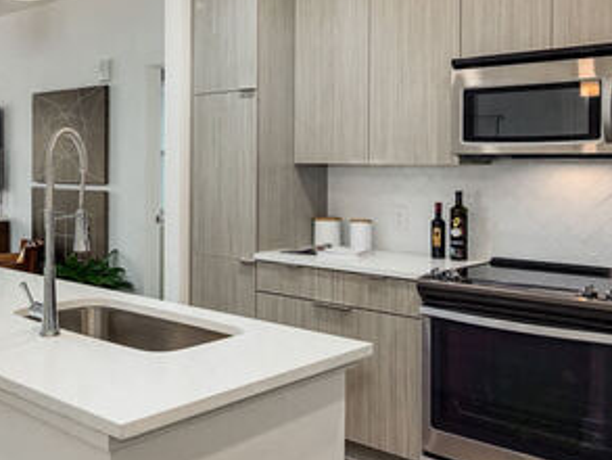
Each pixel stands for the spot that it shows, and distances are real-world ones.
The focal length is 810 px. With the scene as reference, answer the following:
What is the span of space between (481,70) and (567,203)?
0.69m

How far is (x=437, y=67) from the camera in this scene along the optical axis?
3.68 meters

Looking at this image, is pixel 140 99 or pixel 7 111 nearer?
pixel 140 99

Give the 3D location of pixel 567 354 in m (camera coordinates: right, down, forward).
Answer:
(0.89, 0.44, 2.98)

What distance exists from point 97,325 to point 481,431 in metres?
1.55

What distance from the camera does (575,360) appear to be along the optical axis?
2965 mm

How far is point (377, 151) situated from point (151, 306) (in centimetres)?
171

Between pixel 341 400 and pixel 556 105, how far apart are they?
176 cm

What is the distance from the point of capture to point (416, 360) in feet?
11.2

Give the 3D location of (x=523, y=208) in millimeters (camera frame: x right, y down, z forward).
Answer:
(934, -91, 3781)

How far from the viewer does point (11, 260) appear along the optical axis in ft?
18.8

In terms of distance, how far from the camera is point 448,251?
155 inches

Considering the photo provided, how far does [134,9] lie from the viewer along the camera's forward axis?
5.64 metres

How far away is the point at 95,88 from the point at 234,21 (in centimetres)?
223

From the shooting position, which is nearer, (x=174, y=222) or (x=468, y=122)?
(x=468, y=122)

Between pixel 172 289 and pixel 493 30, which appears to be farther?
pixel 172 289

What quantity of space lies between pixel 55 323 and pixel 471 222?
237 centimetres

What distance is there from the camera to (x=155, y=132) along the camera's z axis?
18.2 ft

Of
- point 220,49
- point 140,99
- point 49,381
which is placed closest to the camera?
point 49,381

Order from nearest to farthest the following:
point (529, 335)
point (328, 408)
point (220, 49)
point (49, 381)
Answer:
point (49, 381)
point (328, 408)
point (529, 335)
point (220, 49)

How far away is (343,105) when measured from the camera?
3980 millimetres

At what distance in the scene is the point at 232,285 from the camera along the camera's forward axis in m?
4.06

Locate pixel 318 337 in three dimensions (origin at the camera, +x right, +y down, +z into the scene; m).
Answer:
(0.03, 0.28, 2.14)
